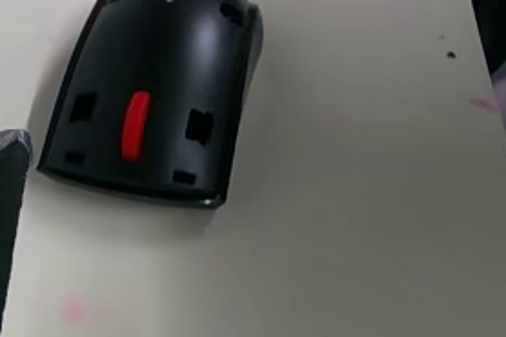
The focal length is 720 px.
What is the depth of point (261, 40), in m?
0.270
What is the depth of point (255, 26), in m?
0.255
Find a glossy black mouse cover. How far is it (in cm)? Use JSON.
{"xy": [146, 113], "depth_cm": 21.2}
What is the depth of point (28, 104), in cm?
25.0
